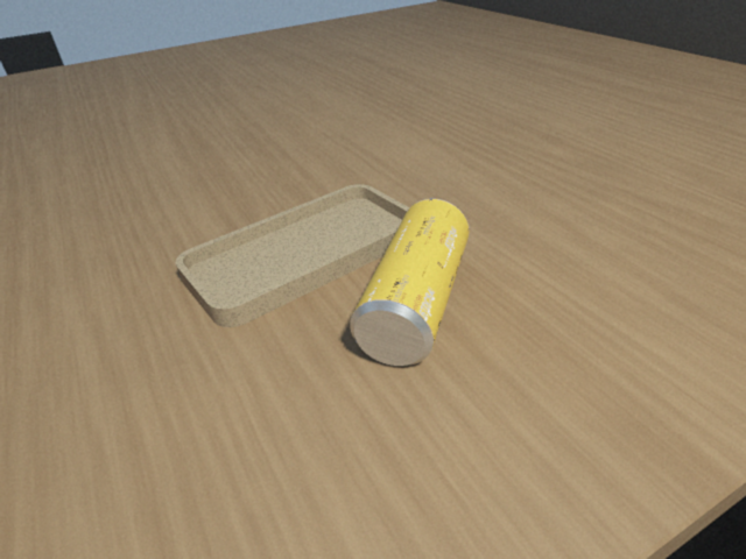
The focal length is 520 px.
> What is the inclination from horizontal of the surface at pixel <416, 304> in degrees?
34
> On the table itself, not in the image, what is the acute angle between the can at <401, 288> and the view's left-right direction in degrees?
72
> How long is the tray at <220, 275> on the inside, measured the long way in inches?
7
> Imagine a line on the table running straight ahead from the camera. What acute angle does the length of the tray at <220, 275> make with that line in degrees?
55
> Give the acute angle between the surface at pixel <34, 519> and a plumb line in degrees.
90
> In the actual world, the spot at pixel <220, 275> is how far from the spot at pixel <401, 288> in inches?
7
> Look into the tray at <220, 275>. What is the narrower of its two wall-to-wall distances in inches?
3
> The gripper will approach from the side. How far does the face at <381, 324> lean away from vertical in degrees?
0
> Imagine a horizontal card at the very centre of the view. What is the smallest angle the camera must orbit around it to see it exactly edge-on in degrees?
37
